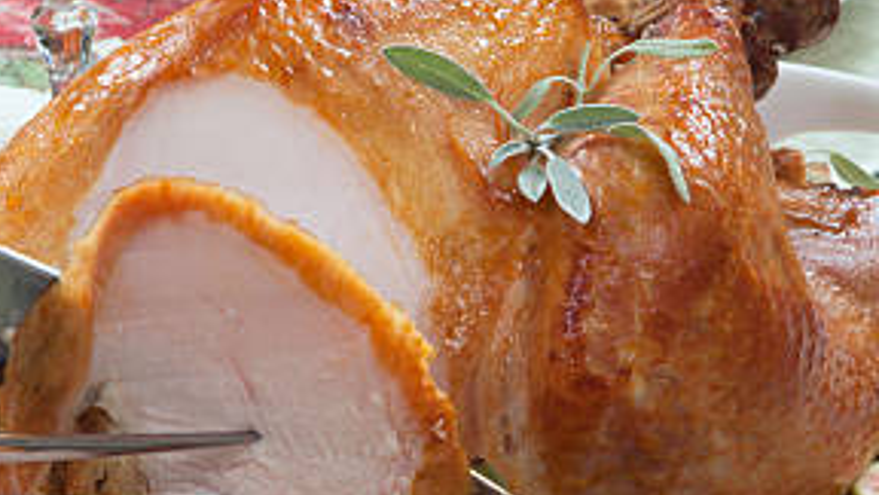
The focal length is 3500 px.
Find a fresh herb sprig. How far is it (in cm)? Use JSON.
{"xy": [563, 120], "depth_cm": 89.9}
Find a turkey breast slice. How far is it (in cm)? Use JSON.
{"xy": [294, 493], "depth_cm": 87.0}
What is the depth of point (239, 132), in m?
0.884
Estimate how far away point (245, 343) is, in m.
0.865
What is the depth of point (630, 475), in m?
0.905
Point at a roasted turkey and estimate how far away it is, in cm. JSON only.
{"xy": [389, 340], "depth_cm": 85.3}
